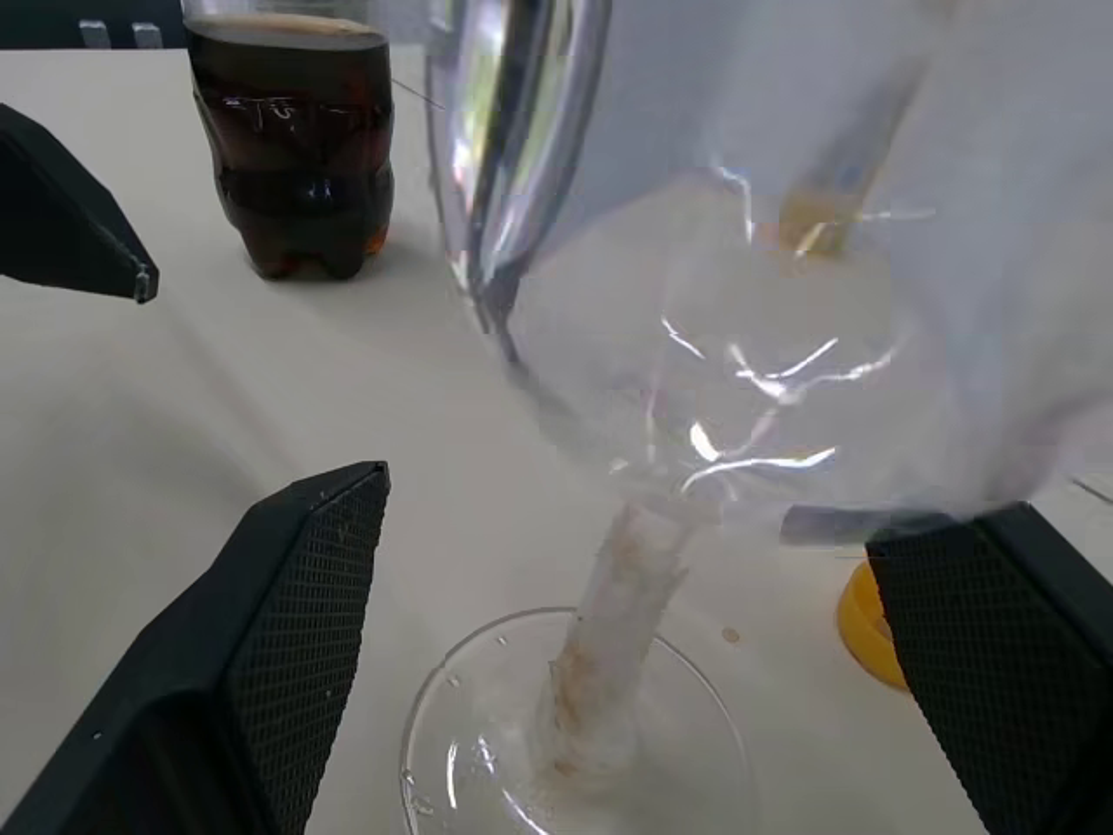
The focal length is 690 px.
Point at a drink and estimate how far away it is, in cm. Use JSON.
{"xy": [291, 87], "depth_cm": 24.8}
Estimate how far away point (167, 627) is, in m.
0.06
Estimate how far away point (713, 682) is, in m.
0.17
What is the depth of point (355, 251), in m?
0.30
